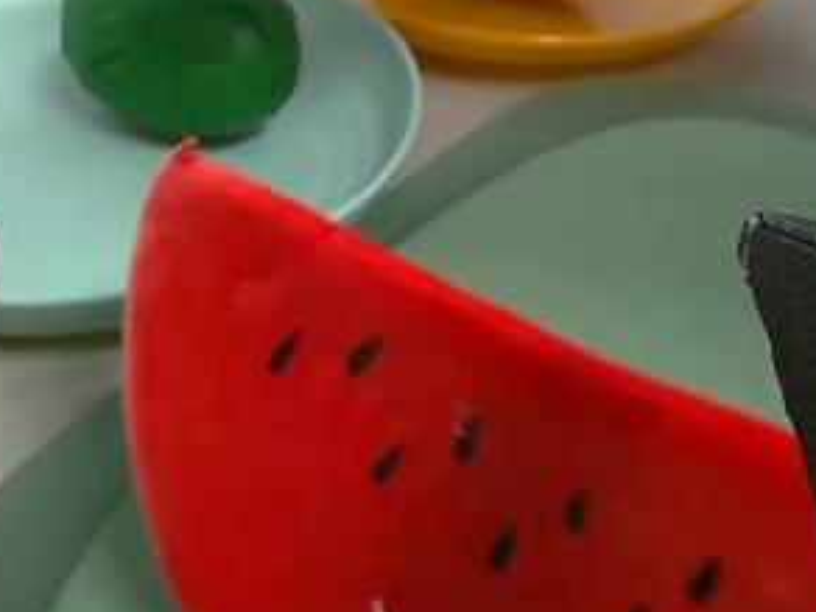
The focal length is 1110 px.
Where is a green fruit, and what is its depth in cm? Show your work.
Pixel: (180, 40)
Endpoints: (62, 41), (297, 41)
Size in pixels = 297 − 62 = 235 px
True size ≈ 6.6 cm
Depth = focal length × true size ÷ size in pixels = 1110 × 6.6 ÷ 235 = 31.2 cm
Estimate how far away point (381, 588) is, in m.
0.145
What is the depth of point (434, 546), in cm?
14.0
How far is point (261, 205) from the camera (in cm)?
15.7
